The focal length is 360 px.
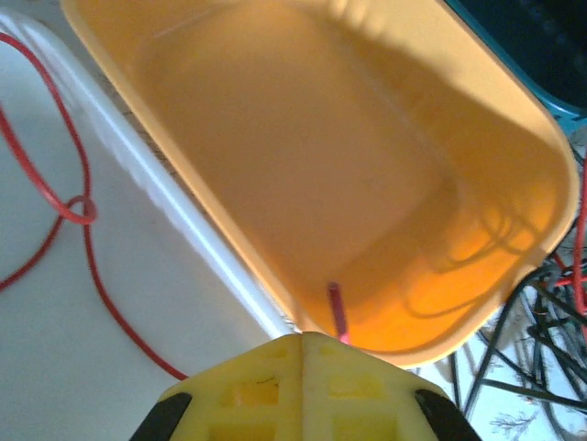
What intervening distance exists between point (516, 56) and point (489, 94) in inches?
4.80

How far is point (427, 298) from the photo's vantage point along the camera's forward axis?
18.7 cm

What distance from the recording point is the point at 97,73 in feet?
0.475

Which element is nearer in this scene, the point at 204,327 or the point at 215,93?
the point at 204,327

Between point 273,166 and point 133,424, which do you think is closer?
point 133,424

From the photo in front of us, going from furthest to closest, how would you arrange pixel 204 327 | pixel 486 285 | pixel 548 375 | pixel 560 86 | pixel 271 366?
pixel 560 86 > pixel 548 375 > pixel 204 327 > pixel 486 285 > pixel 271 366

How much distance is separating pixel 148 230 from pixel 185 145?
0.173 feet

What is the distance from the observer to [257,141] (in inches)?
8.42

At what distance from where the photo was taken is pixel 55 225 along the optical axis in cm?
18.0

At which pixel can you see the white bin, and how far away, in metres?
[183,220], 0.134 metres

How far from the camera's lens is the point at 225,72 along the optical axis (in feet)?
0.736

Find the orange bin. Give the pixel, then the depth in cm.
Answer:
[321, 164], 21.7 cm

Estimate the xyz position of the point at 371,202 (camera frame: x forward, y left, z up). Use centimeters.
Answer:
(21.5, -4.5, 1.1)

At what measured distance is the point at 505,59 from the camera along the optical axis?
7.14 inches

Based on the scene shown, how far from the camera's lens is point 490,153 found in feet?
0.670

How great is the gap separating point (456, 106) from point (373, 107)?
0.169 ft

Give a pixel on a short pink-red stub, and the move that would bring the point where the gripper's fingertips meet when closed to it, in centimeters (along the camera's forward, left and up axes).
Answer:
[338,312], offset (9.5, -2.1, -1.4)

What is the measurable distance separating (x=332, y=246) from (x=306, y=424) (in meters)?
0.150

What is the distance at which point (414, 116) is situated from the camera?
0.231 meters

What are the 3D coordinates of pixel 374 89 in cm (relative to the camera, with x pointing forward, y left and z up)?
(23.8, -5.2, 8.8)
